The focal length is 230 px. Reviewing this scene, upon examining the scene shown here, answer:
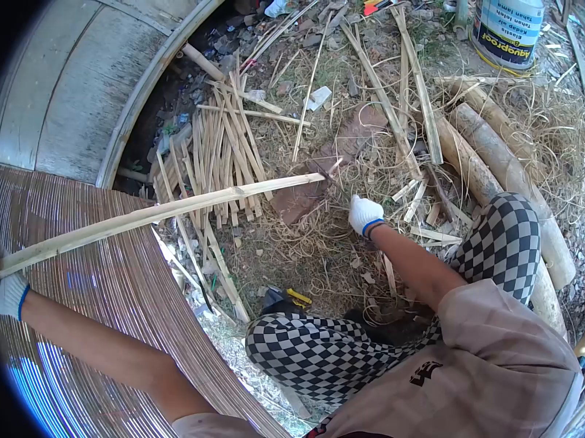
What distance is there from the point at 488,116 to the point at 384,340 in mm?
795

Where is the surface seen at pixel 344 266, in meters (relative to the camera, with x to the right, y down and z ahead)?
(0.165, 0.151, 0.695)

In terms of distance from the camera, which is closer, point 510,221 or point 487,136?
point 510,221

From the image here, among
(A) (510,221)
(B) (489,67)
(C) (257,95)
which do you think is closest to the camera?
(A) (510,221)

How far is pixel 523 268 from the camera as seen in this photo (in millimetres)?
181

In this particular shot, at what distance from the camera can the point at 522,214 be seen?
182 mm

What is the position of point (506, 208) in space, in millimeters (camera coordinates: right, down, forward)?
(293, -15, 204)

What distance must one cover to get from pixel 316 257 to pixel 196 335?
596 millimetres

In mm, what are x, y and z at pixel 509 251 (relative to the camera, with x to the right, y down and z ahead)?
(295, 47, 196)

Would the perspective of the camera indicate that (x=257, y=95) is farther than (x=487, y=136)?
Yes

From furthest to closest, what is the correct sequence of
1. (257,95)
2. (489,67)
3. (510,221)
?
(257,95) > (489,67) > (510,221)

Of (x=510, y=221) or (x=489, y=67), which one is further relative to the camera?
(x=489, y=67)

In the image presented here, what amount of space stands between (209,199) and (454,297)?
425 mm

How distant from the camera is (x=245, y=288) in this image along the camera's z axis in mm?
875

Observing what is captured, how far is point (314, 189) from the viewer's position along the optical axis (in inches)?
29.26

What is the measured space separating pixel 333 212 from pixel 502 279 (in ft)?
1.80

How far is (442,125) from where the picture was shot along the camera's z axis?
0.51 metres

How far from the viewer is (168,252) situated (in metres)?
1.10

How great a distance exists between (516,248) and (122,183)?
1.89 m

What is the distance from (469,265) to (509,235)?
0.10 metres

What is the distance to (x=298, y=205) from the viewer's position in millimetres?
764

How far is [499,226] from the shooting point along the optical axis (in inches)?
8.29

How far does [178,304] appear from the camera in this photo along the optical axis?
83.6 cm
